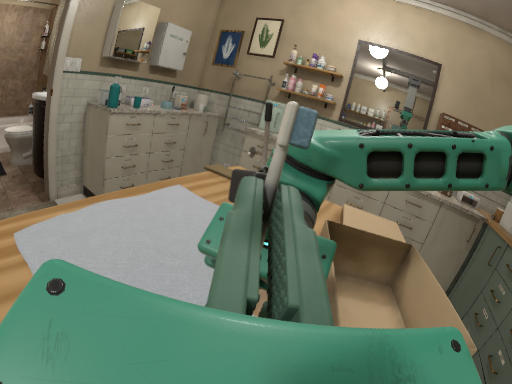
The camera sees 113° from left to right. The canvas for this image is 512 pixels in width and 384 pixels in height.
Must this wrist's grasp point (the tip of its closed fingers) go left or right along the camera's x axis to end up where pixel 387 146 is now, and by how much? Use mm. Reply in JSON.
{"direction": "right", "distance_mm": 128}

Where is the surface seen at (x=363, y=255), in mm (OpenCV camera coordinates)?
(196, 116, 438)

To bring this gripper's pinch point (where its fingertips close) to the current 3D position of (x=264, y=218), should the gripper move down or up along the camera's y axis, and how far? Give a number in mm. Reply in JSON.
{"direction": "down", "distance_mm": 18}

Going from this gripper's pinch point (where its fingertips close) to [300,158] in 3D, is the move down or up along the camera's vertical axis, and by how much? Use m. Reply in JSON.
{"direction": "up", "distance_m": 0.029}

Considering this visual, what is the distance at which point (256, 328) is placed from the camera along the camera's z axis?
0.044m

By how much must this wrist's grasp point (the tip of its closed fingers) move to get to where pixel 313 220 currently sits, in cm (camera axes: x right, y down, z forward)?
(4.8, 3.1, 9.2)

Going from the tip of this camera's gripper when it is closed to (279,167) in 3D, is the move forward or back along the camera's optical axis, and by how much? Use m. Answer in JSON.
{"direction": "back", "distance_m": 0.025}

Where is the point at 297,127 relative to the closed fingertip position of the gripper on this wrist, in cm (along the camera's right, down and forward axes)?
(1.3, -2.4, -3.2)

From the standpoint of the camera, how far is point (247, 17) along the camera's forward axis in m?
2.566

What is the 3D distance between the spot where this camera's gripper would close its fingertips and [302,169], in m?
0.130

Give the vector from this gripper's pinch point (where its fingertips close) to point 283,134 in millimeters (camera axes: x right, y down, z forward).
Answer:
(6, -21, -31)

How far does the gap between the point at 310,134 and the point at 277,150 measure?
17 mm

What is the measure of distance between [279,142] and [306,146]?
13 mm

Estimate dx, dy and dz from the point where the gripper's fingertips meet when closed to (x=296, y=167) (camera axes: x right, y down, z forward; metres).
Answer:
(0.036, -0.021, 0.122)

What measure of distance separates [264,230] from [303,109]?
6.2 centimetres

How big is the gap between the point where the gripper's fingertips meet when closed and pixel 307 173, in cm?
13.0

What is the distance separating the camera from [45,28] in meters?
2.467

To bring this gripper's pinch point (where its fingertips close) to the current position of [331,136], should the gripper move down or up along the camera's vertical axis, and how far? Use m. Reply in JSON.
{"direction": "up", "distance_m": 0.053}

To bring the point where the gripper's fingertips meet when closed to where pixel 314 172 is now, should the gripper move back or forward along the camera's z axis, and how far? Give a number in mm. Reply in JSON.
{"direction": "forward", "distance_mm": 119}

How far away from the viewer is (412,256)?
15.77 inches
